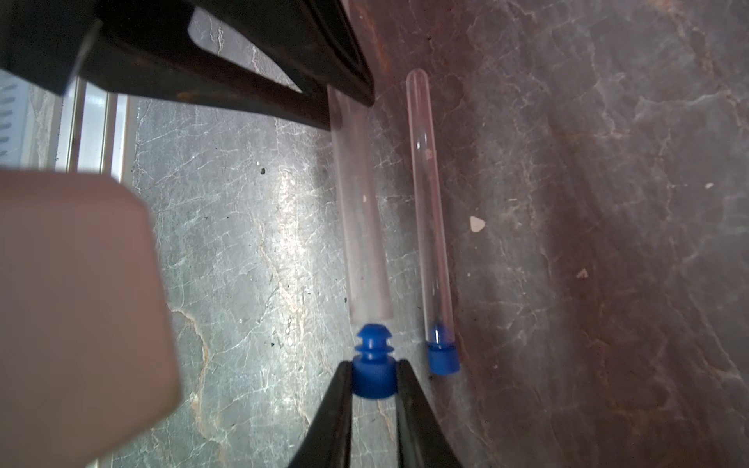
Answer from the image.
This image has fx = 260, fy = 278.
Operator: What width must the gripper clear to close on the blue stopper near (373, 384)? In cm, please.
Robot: Around 1.5 cm.
